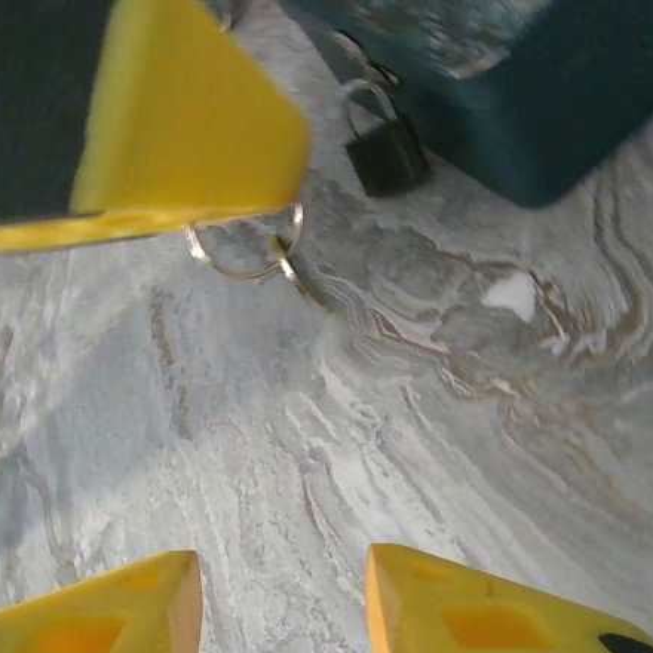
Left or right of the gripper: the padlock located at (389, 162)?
Right.
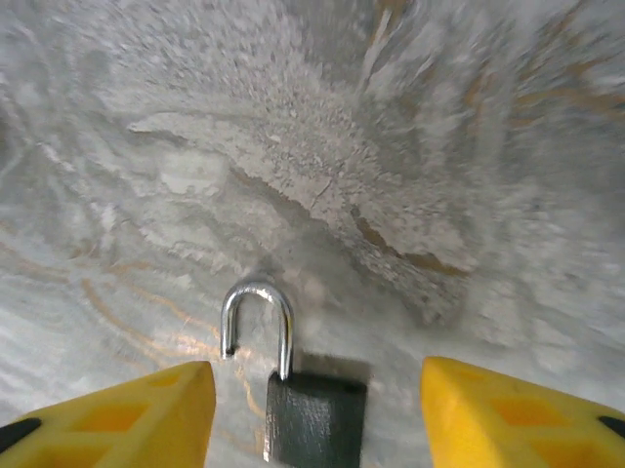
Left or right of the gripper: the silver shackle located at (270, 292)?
Left.
